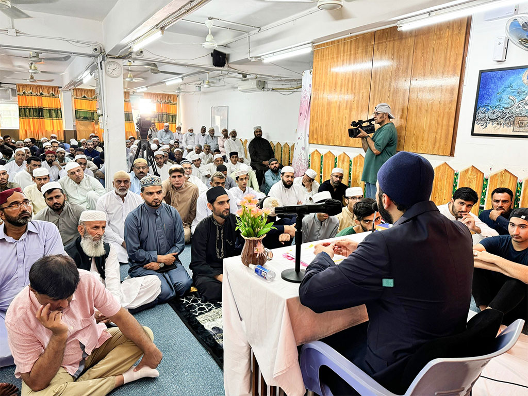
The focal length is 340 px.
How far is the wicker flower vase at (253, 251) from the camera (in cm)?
189.6
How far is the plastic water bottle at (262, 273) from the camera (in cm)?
172.4
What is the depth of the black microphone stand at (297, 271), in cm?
175.9
